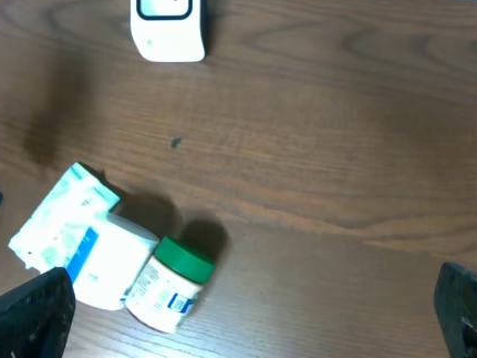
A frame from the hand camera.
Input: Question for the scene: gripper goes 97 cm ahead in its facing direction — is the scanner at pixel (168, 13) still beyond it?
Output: no
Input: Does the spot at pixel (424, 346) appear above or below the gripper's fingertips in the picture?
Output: The spot at pixel (424, 346) appears below the gripper's fingertips in the picture.
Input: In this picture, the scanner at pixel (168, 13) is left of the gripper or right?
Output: Going by the photo, left.
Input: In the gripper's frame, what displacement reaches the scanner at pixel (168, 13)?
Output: It's 10.0 cm left, 5.8 cm up and 40.6 cm forward.
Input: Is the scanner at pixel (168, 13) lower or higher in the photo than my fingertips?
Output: In the photo, the scanner at pixel (168, 13) appears higher than the fingertips.
